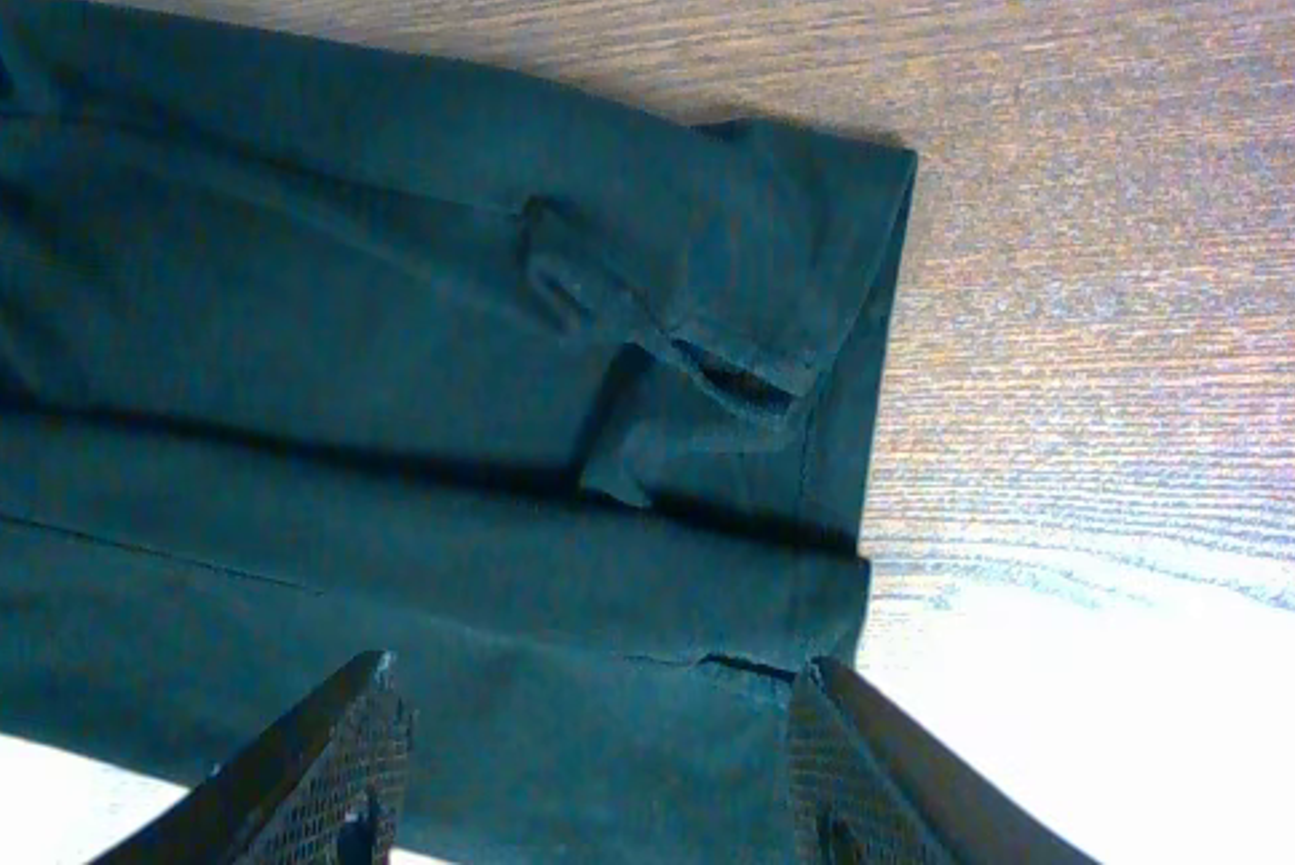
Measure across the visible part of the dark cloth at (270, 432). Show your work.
Physical span ~ 27.9 cm
Edge pixels: (183, 781), (366, 51)
Span in pixels = sqrt((366 - 183)**2 + (781 - 51)**2) = 753 px
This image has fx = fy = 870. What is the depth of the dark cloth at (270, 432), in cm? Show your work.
Distance = focal length * physical span / span in pixels = 870 * 27.9 / 753 = 32.2 cm
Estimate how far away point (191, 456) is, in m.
0.324
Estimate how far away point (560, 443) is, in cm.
29.4
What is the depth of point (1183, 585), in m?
0.250
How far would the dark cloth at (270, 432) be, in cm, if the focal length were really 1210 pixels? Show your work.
Distance = focal length * physical span / span in pixels = 1210 * 27.9 / 753 = 44.8 cm
